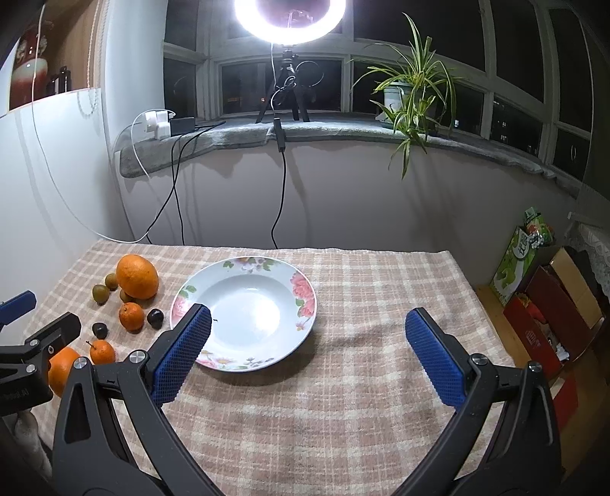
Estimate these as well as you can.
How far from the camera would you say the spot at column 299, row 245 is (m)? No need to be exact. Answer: 0.58 metres
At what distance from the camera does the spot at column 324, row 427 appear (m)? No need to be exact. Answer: 0.16 metres
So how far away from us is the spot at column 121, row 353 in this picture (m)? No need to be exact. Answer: 0.20 metres
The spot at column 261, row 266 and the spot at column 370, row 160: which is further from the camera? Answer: the spot at column 370, row 160
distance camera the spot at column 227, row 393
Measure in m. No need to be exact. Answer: 0.19 metres
